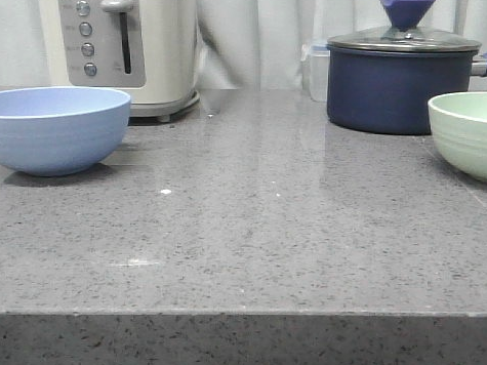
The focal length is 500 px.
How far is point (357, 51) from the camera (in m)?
0.529
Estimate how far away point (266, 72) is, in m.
0.821
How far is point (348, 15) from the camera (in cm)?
79.2
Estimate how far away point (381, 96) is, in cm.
53.2
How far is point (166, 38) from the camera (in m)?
0.554
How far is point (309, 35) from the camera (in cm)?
83.5
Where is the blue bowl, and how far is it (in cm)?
(42, 131), 37.1 cm
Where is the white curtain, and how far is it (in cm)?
(249, 36), 83.7 cm
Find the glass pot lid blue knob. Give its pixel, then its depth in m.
(407, 12), 0.551 m
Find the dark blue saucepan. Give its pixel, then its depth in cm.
(373, 92), 53.3 cm
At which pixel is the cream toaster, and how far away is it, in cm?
(137, 42), 54.3 cm
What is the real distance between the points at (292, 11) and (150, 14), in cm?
31.8
